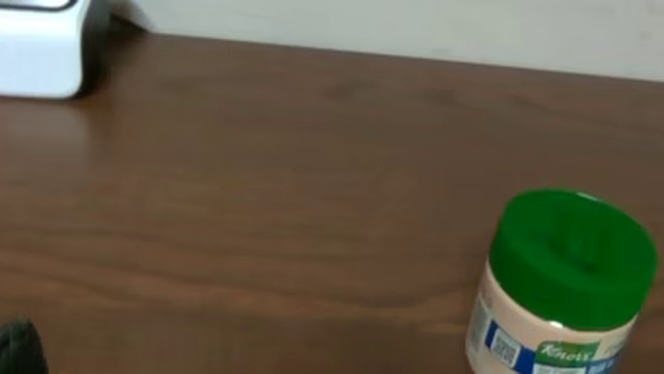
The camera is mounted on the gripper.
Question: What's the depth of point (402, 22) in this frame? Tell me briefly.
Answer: The camera's distance to point (402, 22) comes out to 60.1 cm.

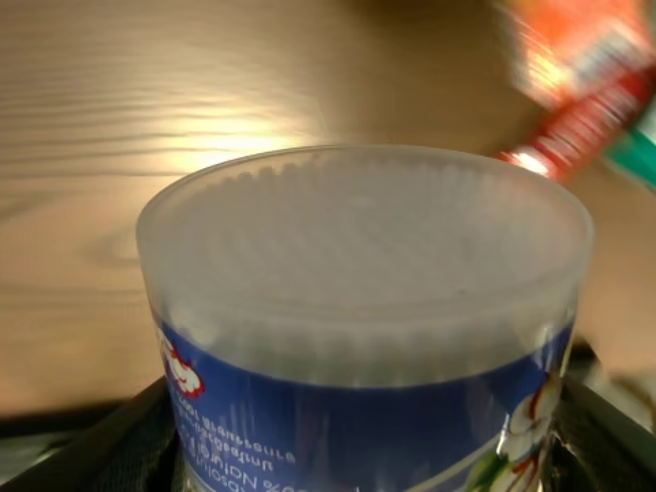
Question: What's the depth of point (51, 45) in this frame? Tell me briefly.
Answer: The camera's distance to point (51, 45) comes out to 20.4 cm.

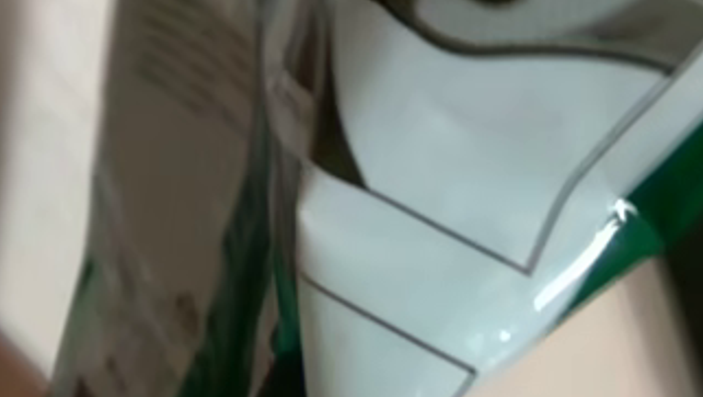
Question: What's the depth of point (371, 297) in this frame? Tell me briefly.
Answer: The camera's distance to point (371, 297) comes out to 7.2 cm.

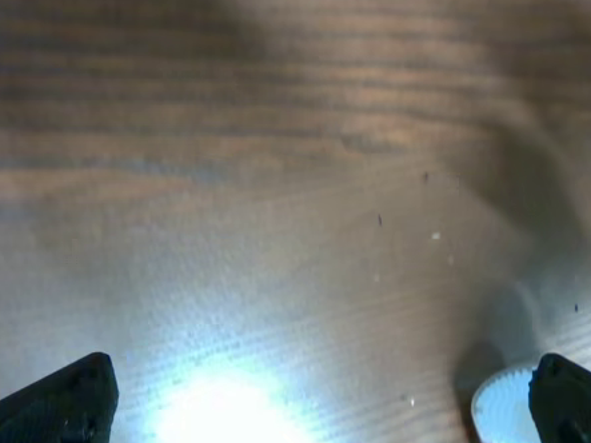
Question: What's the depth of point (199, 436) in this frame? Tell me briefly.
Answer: The camera's distance to point (199, 436) comes out to 21.0 cm.

